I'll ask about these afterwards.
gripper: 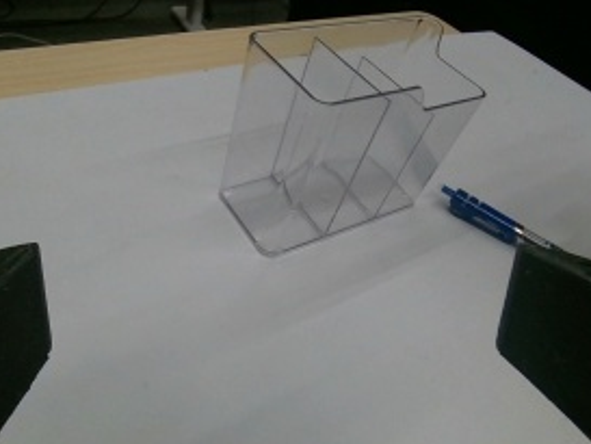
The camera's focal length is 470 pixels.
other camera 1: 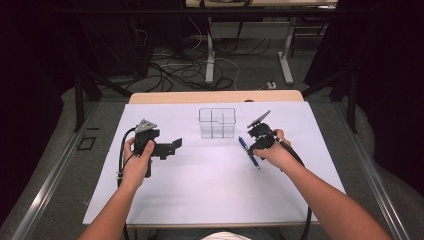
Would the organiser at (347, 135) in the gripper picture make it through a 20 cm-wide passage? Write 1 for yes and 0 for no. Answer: 1
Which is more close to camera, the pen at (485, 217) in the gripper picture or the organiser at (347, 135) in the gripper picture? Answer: organiser
